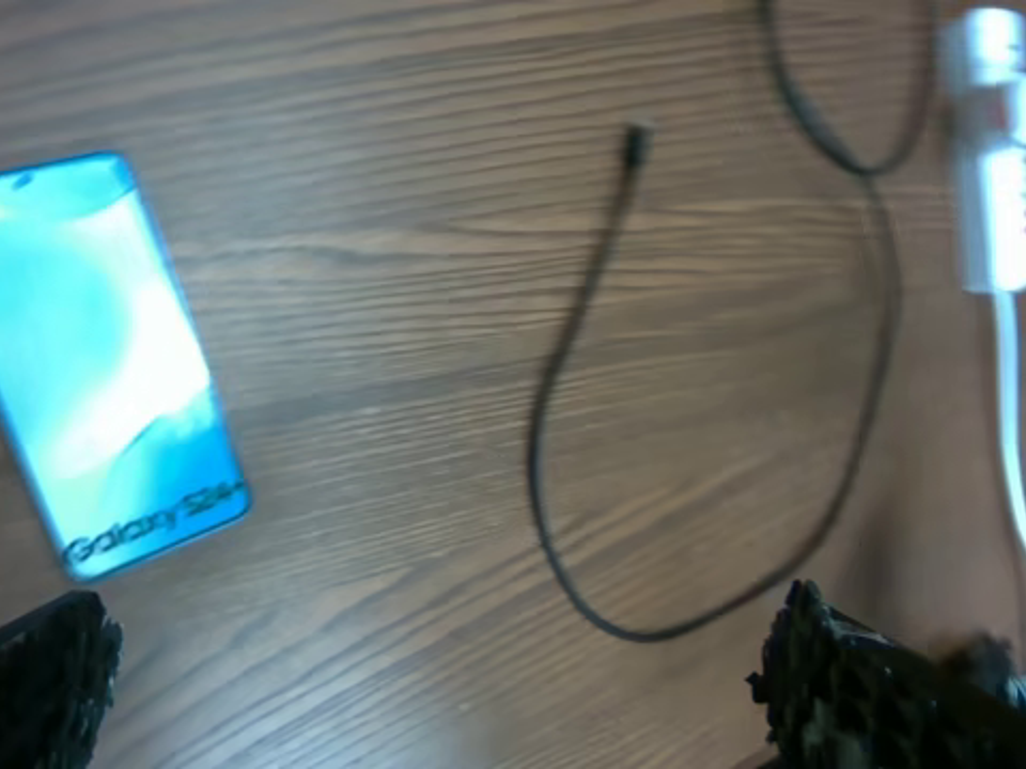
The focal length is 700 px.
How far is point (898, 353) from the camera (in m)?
0.508
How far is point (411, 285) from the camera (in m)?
0.335
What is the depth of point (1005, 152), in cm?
49.5
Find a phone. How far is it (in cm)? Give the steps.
Pixel: (37, 236)
Edges: (10, 172), (175, 543)
Span in pixels = sqrt((175 - 10)^2 + (543 - 172)^2) = 406 px
Actual span ≈ 15.4 cm
Distance = focal length * actual span / span in pixels = 700 * 15.4 / 406 = 26.6 cm
